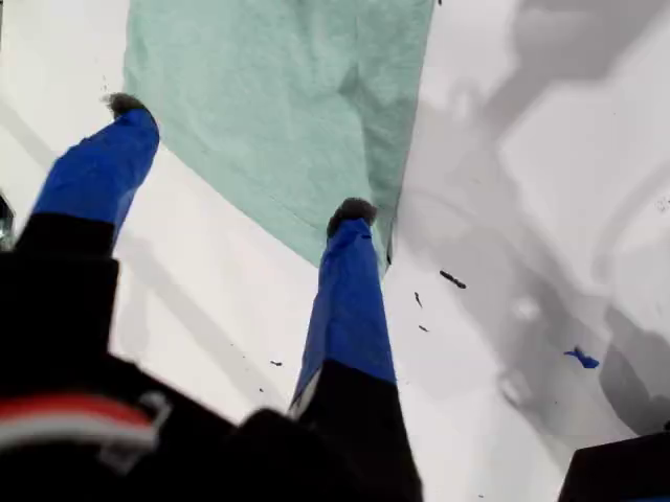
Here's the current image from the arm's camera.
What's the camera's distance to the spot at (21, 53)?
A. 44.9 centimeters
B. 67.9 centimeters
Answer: A. 44.9 centimeters
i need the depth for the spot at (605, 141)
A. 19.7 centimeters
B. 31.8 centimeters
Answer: A. 19.7 centimeters
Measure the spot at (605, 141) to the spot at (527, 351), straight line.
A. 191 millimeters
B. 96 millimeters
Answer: B. 96 millimeters
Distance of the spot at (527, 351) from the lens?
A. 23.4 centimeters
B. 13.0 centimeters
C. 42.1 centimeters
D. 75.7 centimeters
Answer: A. 23.4 centimeters
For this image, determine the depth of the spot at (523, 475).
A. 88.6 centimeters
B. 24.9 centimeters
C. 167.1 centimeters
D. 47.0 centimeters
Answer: B. 24.9 centimeters
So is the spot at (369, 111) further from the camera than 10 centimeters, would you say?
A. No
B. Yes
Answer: B. Yes
